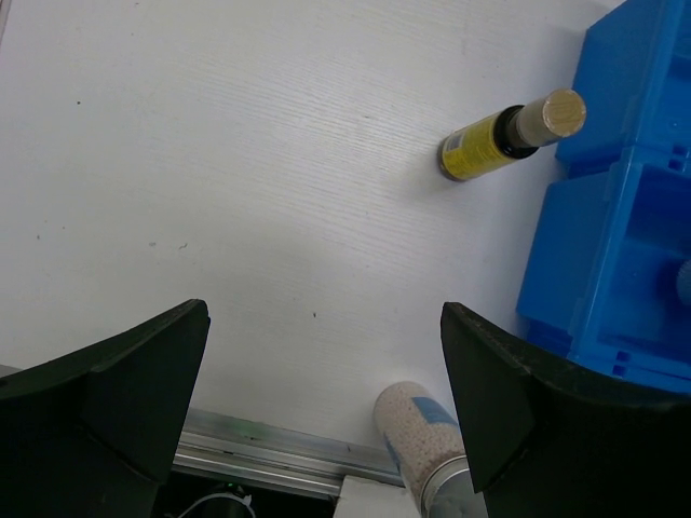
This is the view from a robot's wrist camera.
Q1. What's the camera's distance to the spot seen at (x=507, y=135)?
A1. 11.1 inches

Q2. Nearer to camera: the surface at (x=412, y=493), or the surface at (x=373, y=249)?
A2. the surface at (x=412, y=493)

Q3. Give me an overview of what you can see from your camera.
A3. I'm looking down at a pale tabletop with faint wood grain and a few dark specks, with my two black gripper fingers at the lower left and lower right. A small yellow-labelled container with a black collar and a tan top stands near blue plastic bins on the right. Along the bottom there is a metal rail, and beside my right finger is a speckled cylindrical object with blue patches and a silvery end.

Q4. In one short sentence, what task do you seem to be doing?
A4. I seem to be getting ready to pick up an item from the table, perhaps to put it in a bin, though the photo alone doesn't confirm this.

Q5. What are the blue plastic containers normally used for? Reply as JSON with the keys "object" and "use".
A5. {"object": "blue plastic bins", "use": "storing and sorting small items"}

Q6. How far from the camera would you say the metal rail seen at (x=270, y=442) is?
A6. 15.7 inches

